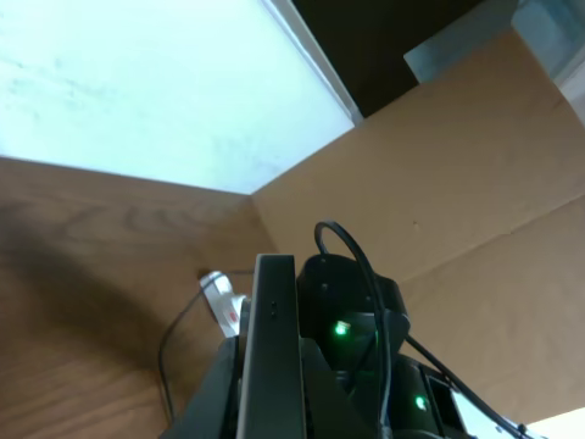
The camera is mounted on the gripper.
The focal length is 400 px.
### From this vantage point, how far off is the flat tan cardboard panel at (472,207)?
0.933 m.

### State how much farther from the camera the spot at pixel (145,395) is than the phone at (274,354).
0.402 m.

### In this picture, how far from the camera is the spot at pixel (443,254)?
0.959 m.

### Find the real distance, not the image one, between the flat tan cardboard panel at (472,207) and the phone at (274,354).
0.954 m.

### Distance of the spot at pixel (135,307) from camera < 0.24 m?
No.

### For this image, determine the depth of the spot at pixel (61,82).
0.413 m.

